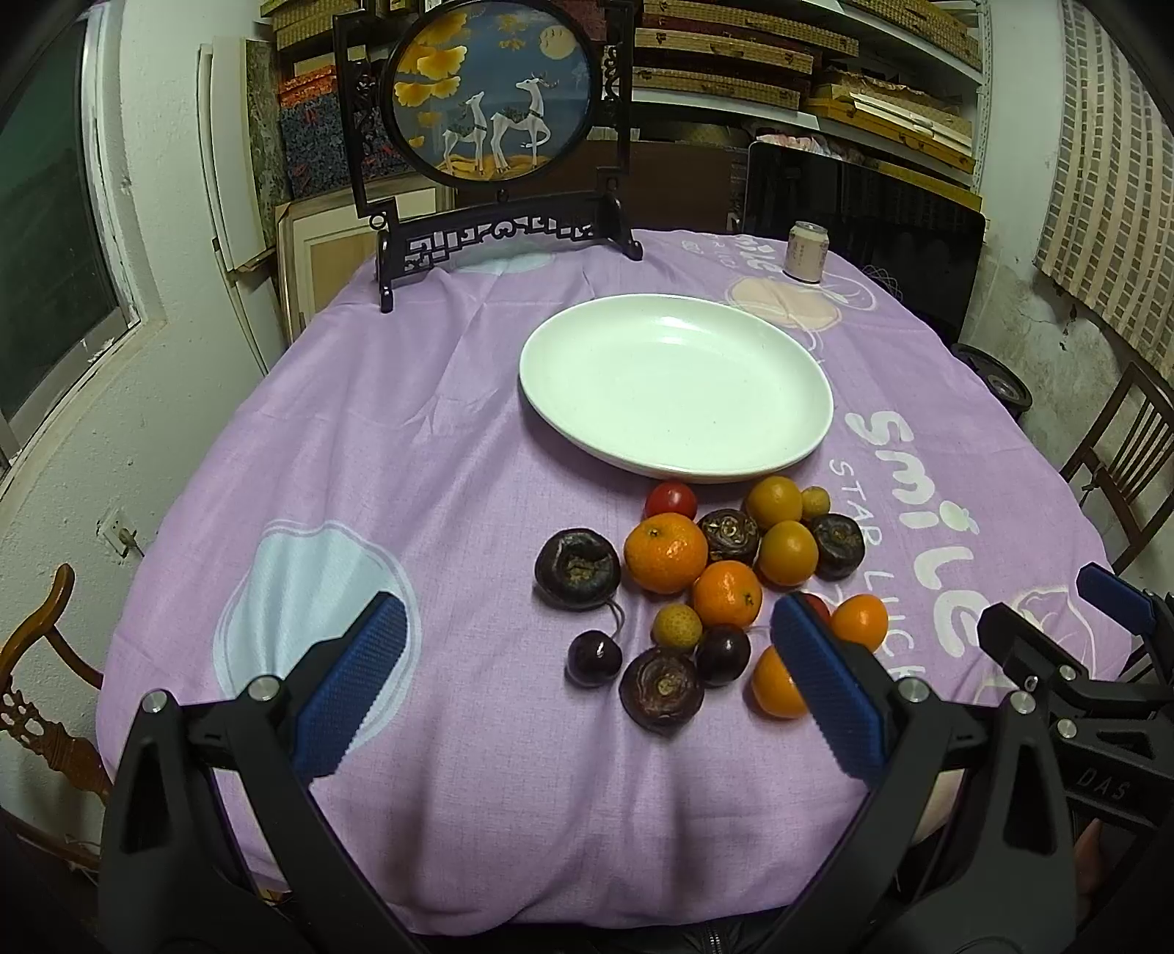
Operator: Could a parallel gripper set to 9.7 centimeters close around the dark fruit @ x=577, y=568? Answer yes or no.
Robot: yes
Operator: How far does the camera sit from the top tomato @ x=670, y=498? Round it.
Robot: about 26 centimeters
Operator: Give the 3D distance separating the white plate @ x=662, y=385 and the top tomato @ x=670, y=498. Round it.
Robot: about 14 centimeters
